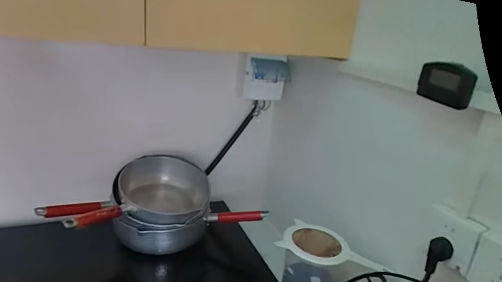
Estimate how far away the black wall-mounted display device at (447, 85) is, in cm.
54.5
